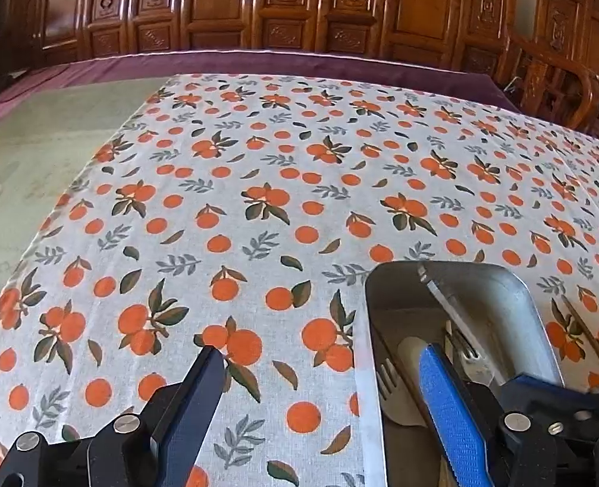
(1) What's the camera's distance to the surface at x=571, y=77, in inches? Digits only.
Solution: 28.3
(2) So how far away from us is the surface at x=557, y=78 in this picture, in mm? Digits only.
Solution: 743
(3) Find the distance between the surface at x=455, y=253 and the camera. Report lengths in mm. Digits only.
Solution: 317
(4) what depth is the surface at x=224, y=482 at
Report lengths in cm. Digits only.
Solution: 17.5
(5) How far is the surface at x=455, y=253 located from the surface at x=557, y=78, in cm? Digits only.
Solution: 84.4
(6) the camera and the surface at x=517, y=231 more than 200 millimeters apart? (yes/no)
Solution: yes
